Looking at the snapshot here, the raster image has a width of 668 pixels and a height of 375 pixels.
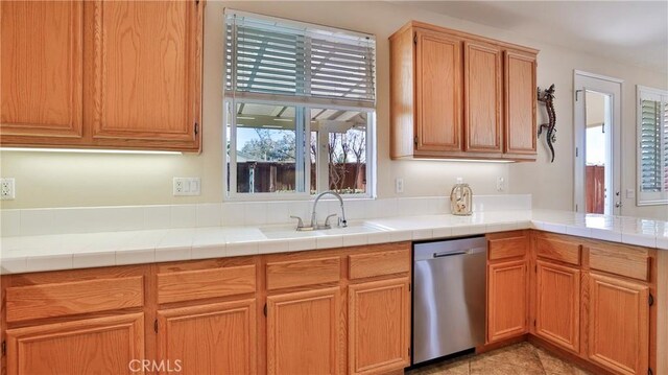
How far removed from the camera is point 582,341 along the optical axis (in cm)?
205

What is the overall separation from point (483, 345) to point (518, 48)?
2295 millimetres

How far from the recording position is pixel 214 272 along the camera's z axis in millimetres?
1566

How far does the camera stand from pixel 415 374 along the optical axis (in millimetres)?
2078

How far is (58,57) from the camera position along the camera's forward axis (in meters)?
1.60

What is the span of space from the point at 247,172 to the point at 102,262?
1072 millimetres

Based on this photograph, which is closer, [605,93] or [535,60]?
[535,60]

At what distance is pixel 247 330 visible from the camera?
163 centimetres

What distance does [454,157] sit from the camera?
2.53 meters

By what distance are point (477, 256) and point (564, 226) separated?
0.57 m

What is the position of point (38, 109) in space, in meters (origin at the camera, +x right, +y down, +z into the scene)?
(-1.40, -0.37, 1.58)

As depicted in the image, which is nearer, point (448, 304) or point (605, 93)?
point (448, 304)

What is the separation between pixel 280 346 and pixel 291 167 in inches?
47.9

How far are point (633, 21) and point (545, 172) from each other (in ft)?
4.74

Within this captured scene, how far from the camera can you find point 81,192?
74.7 inches

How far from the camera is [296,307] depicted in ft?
5.63

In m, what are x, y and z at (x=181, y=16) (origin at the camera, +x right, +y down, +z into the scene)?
(-0.82, -0.92, 1.80)

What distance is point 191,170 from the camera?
6.93 ft

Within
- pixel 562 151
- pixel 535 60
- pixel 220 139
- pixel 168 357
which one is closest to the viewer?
pixel 168 357

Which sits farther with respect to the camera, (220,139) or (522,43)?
(522,43)

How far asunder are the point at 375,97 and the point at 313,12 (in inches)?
30.0

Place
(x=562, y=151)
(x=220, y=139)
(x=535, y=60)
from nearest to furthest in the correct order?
(x=220, y=139)
(x=535, y=60)
(x=562, y=151)

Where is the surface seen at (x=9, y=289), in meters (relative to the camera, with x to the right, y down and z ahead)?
(-1.27, 0.40, 1.31)
